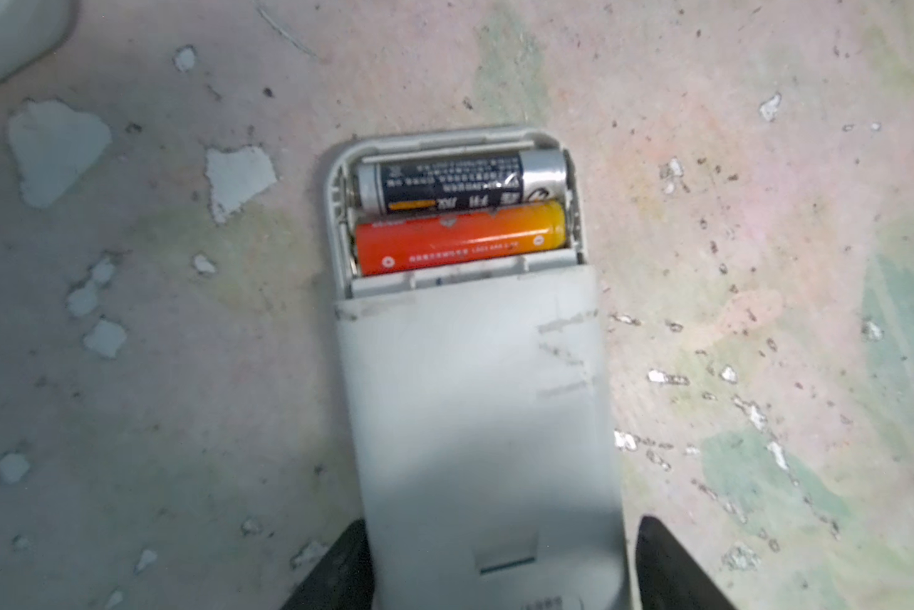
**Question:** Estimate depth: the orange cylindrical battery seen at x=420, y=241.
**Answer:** Approximately 3.3 in.

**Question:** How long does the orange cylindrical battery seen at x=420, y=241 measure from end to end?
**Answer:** Approximately 1.7 in.

